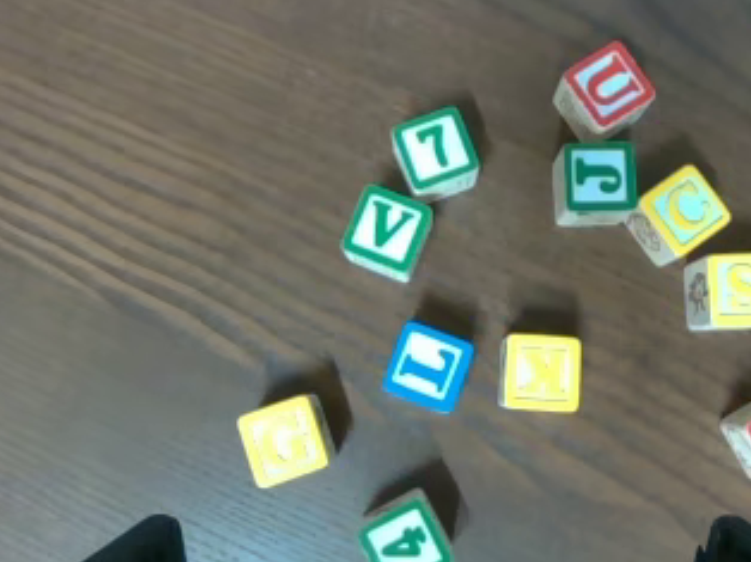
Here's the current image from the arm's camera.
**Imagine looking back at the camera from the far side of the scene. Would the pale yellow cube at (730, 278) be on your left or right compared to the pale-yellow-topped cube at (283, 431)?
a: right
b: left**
b

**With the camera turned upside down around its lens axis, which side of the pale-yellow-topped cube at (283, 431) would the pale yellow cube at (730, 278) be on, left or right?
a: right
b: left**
b

